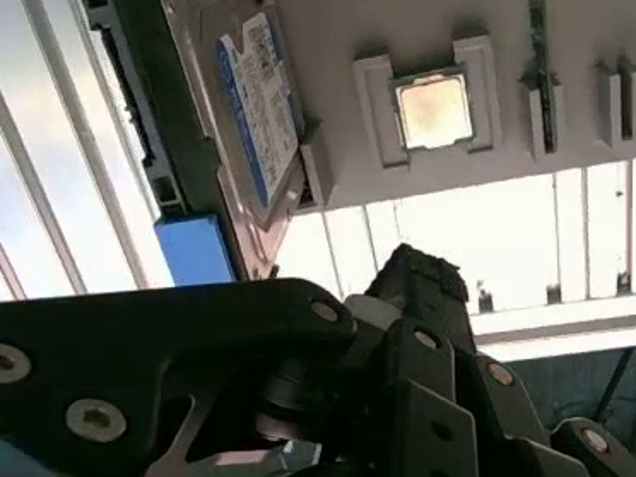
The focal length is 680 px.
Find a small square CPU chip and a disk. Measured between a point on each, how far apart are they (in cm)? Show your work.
Small square CPU chip: at (435, 110), depth ≈ 32.4 cm
Disk: at (243, 84), depth ≈ 24.1 cm
Gap in the image plane ≈ 7.7 cm
Depth gap = 32.4 - 24.1 = 8.3 cm
Straight-line distance = √(gap in the image plane² + depth gap²) = √(7.7² + 8.3²) = 11.3 cm
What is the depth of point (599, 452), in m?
0.121
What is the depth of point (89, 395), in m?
0.077
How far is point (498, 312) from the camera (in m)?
0.405
